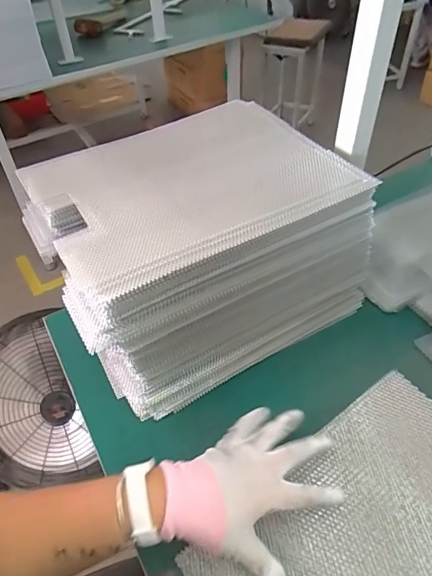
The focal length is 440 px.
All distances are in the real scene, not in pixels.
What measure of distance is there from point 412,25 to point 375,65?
7.928 ft

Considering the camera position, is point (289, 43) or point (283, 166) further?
point (289, 43)

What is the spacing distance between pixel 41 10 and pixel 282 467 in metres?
2.051

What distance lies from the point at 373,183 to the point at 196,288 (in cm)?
23.2

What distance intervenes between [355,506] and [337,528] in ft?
0.097

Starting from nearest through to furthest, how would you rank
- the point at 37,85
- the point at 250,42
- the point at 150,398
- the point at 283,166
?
1. the point at 150,398
2. the point at 283,166
3. the point at 37,85
4. the point at 250,42

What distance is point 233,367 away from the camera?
55.6cm

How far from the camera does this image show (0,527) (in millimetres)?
365

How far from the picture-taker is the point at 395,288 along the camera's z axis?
0.601 m

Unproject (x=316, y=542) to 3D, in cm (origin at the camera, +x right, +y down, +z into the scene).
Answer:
(9.5, 24.4, 42.2)

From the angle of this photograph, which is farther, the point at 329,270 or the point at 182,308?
the point at 329,270

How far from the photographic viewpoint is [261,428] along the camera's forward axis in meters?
0.455

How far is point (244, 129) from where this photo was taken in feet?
1.994

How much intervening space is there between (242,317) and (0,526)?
30.8cm

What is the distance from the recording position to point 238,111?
619mm

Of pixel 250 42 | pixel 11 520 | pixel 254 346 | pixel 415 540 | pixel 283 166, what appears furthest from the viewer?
pixel 250 42

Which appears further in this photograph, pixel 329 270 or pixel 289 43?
pixel 289 43

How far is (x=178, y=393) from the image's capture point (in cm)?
52.0

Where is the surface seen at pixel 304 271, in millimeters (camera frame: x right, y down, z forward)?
(103, -20, 520)

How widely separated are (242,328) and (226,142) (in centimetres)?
27.1

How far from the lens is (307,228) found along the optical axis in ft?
1.573

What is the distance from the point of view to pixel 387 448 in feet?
1.586

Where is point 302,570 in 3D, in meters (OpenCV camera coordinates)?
(0.079, 0.262, 0.408)
